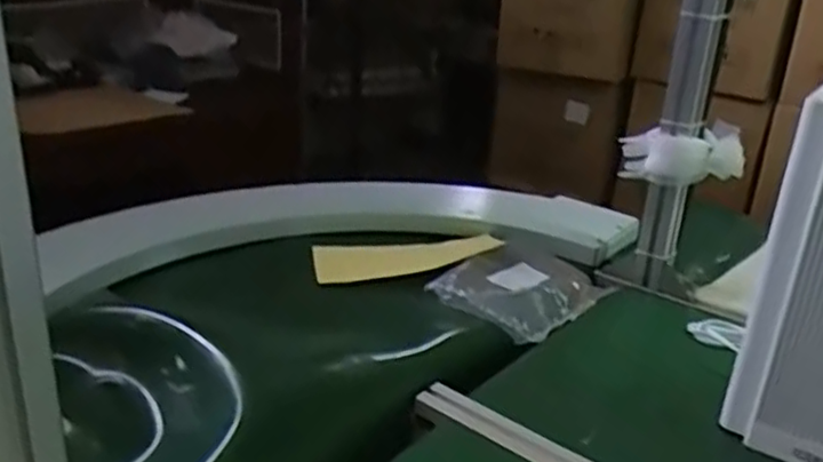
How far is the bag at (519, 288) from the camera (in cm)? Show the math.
Opposite edges: (424, 288), (616, 289)
Physical size ~ 26.1 cm
Size in pixels = sqrt((616 - 424)**2 + (289 - 288)**2) = 192 px
Focal length ~ 760 px
Distance from the camera = focal length * physical size / size in pixels = 760 * 26.1 / 192 = 103.3 cm
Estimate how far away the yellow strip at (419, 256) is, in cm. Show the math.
Opposite edges: (311, 259), (502, 245)
Physical size ~ 28.2 cm
Size in pixels = sqrt((502 - 311)**2 + (259 - 245)**2) = 192 px
Distance from the camera = focal length * physical size / size in pixels = 760 * 28.2 / 192 = 111.6 cm
